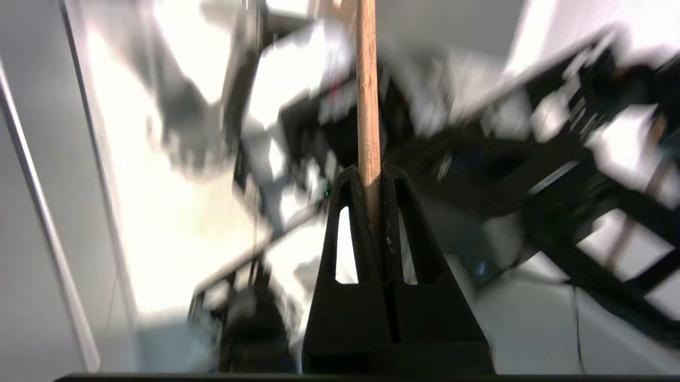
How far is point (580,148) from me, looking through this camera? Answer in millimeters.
I'd estimate 298 mm.
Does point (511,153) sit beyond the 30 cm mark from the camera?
yep
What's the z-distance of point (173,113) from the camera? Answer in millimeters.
I'd estimate 863 mm.
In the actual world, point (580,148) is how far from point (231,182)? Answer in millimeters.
I get 880 mm.
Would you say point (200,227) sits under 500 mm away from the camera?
nope
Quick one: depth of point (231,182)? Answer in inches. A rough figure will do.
It's about 40 in away.
